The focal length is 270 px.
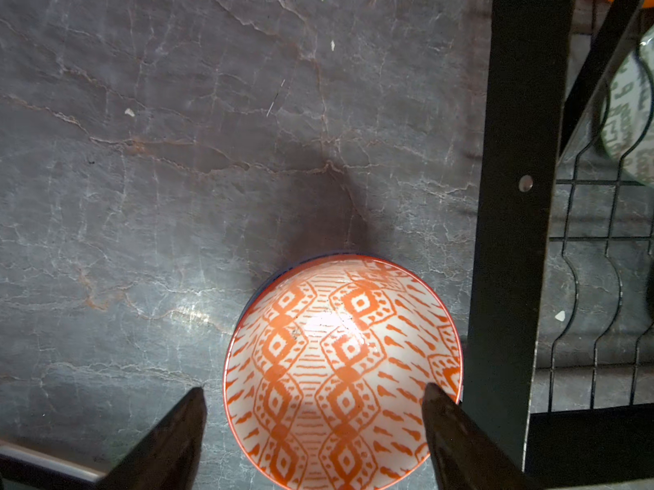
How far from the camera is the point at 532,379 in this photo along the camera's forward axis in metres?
0.148

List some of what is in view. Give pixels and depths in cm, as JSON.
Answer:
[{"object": "terracotta-patterned bowl", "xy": [343, 373], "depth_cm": 18.0}]

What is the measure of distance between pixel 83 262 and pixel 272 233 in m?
0.124

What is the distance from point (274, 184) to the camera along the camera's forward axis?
187 millimetres

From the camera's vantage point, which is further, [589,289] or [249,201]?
[589,289]

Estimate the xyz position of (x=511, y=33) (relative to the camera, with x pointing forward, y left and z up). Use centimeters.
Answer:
(16.1, -10.5, 11.3)

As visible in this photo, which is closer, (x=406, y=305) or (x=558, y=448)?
(x=406, y=305)

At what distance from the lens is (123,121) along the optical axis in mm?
167

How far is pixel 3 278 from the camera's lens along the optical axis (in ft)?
0.542

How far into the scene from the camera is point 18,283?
0.167 meters

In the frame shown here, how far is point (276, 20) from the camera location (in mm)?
176

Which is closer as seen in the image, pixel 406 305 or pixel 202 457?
pixel 406 305

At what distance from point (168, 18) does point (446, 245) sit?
23.5 centimetres

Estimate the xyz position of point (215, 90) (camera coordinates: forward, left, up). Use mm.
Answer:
(175, 73, 93)

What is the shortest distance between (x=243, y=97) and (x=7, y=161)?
149 millimetres

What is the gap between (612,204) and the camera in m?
0.232

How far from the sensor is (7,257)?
16.4 centimetres

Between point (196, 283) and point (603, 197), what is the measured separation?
0.319 m
